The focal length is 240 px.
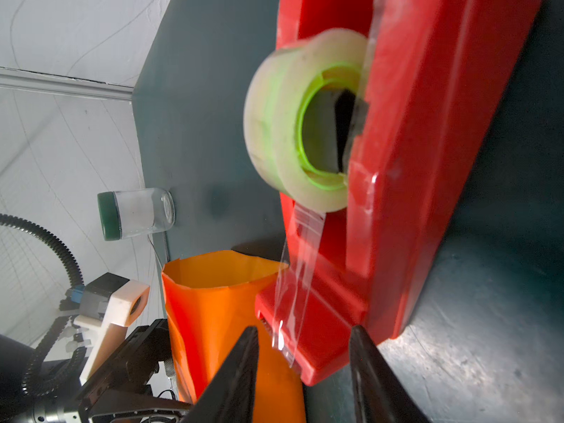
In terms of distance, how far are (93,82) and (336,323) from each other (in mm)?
819

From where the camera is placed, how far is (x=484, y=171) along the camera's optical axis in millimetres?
96

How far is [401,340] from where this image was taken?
13.3 cm

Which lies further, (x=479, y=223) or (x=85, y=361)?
(x=85, y=361)

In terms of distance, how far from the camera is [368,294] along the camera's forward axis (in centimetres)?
9.1

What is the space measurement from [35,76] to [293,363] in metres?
0.832

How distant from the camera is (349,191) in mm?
73

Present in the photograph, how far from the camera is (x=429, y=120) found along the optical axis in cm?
6.3

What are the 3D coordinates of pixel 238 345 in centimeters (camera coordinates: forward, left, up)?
(8.6, 1.5, -4.5)

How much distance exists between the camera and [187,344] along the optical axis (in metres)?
0.186

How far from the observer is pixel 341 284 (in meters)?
0.103

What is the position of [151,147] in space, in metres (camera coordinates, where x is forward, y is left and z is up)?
(0.589, 0.313, 0.145)

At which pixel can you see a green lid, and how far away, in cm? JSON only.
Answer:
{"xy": [110, 216], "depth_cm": 43.4}

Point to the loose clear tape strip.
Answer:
(297, 279)

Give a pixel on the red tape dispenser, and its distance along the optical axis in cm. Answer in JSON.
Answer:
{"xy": [410, 146], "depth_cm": 6.4}

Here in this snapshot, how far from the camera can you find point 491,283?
9.9 centimetres

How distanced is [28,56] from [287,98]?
74.3 centimetres

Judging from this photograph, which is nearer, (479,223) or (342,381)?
(479,223)

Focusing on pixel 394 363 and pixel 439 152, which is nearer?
pixel 439 152

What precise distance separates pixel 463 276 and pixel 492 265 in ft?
0.042
